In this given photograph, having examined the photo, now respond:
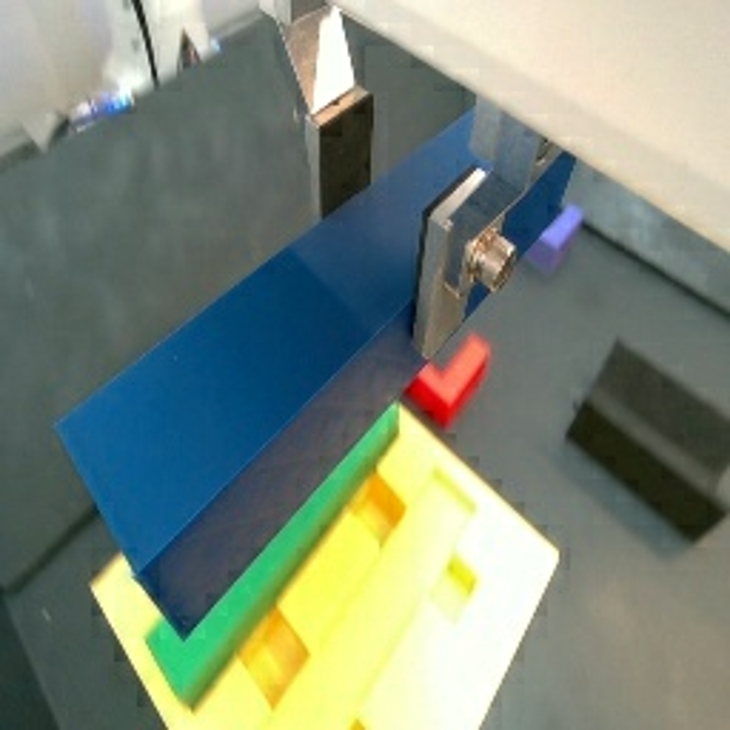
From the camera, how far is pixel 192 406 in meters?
0.10

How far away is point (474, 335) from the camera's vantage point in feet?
1.58

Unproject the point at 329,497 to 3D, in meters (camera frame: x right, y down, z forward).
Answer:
(-0.018, 0.066, 0.303)

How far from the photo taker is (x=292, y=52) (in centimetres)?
11.4

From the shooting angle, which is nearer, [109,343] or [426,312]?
[426,312]

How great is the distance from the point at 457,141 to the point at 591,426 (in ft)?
0.98

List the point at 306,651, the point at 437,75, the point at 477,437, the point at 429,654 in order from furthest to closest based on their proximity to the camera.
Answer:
the point at 437,75
the point at 477,437
the point at 306,651
the point at 429,654

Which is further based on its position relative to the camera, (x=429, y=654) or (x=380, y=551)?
(x=380, y=551)

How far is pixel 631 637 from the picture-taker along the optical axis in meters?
0.34

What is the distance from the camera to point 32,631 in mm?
336

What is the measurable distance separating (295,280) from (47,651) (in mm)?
342

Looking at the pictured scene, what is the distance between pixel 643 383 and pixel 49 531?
0.53 meters

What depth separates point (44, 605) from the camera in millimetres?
344

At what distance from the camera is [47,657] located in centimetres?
32.7

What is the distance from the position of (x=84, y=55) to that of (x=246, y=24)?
1.023 feet

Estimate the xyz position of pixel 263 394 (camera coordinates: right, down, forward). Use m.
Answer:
(-0.022, 0.005, 0.106)

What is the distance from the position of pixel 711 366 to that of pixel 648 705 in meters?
0.28

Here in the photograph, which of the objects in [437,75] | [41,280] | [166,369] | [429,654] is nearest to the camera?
[166,369]

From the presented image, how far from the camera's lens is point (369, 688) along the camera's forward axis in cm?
27.7

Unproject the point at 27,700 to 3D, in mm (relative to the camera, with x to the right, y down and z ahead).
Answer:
(-220, 167, 297)

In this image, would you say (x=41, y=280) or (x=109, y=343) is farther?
(x=109, y=343)

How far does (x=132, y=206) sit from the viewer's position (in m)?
0.39

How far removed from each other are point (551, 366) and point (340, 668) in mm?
312
